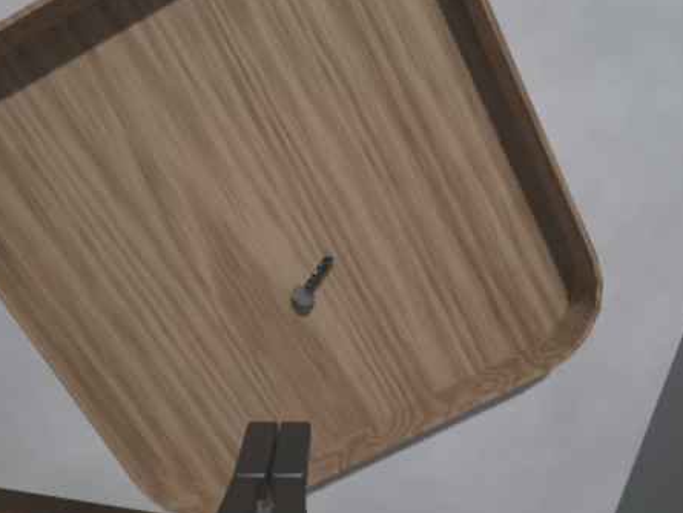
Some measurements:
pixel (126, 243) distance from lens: 26.7 cm
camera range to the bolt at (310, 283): 26.5 cm
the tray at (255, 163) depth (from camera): 25.8 cm
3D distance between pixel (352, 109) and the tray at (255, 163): 5.3 cm
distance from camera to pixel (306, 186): 26.1 cm
